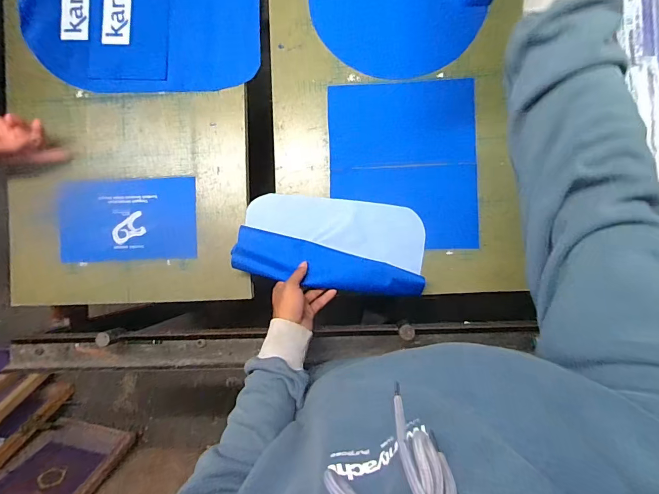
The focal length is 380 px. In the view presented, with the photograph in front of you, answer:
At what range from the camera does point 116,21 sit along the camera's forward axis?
2.285 feet

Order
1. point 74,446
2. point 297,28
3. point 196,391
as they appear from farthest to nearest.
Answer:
point 196,391, point 74,446, point 297,28

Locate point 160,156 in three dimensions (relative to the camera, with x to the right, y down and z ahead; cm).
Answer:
(-30.4, -16.4, 68.5)

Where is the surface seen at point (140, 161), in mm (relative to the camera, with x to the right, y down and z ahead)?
(-341, -155, 686)

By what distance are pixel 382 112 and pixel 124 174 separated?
47.8 centimetres

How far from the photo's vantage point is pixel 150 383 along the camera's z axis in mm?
1515

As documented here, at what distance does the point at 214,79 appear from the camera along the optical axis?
2.236 ft

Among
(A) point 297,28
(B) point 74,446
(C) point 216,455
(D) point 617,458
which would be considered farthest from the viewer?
(B) point 74,446

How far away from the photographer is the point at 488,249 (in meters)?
0.648

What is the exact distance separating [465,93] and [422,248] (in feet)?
0.908

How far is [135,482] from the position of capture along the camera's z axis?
122.4cm

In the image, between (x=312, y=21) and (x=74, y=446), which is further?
(x=74, y=446)

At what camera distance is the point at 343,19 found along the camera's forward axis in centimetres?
67.6

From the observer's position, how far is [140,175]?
2.254 feet

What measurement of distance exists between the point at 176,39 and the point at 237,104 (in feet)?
0.546

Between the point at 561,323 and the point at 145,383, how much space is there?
62.11 inches

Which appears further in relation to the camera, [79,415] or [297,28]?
[79,415]

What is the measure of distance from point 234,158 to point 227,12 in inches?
10.46

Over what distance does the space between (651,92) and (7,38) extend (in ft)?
3.767

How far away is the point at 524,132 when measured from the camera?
0.387 m

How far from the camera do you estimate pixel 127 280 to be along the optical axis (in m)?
0.683

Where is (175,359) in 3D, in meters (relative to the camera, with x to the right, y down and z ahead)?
(-0.275, 0.200, 0.676)

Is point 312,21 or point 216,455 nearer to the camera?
point 216,455
